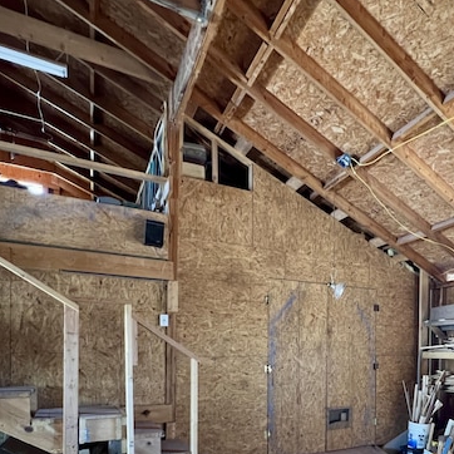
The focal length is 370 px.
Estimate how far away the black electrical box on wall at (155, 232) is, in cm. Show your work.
Edges: (154, 220), (154, 247)
Real size ~ 28.4 cm
Apparent size = 247 - 220 = 27 px
Depth = focal length * real size / apparent size = 370 * 28.4 / 27 = 389.2 cm
